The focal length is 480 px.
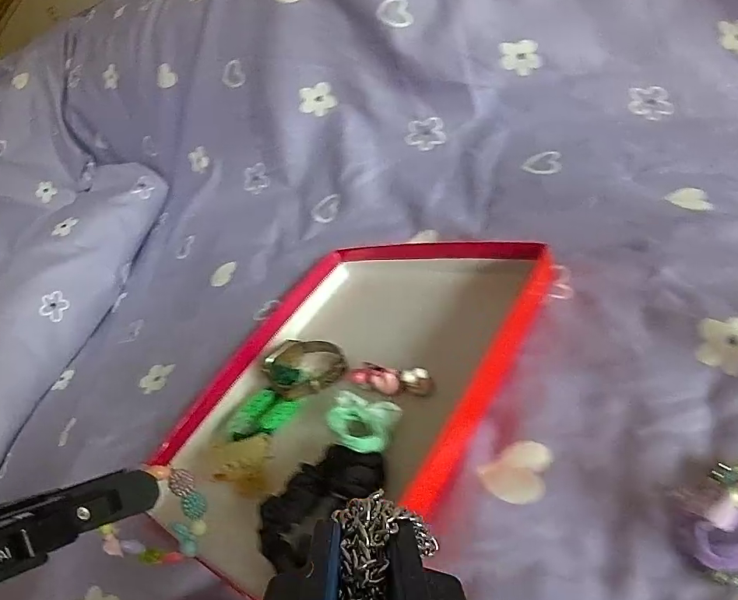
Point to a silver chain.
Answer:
[372, 545]

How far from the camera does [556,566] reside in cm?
16.7

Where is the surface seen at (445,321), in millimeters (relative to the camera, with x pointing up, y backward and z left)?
(-14, -342, -55)

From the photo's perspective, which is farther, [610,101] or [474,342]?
[610,101]

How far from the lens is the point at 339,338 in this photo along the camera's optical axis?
0.384m

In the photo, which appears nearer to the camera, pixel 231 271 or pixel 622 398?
pixel 622 398

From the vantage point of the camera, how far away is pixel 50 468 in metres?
0.407

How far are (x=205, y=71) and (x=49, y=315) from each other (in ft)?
1.311

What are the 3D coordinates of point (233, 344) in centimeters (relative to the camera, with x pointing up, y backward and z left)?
(-3.9, -43.4, 12.5)

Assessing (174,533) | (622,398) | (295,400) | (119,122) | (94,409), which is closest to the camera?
(174,533)

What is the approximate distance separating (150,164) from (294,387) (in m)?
0.604

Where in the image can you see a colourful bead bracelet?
[192, 524]

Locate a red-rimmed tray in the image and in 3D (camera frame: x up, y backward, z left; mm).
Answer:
(480, 379), at (-41, -246, -59)

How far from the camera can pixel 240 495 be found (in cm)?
28.5

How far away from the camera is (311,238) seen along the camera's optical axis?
52.4 cm

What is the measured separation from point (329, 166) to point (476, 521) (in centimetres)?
44.7

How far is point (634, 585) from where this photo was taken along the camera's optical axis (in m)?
0.145

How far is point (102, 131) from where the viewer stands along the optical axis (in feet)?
2.440

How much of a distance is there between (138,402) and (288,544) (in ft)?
0.944

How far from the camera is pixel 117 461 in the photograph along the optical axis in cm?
37.1
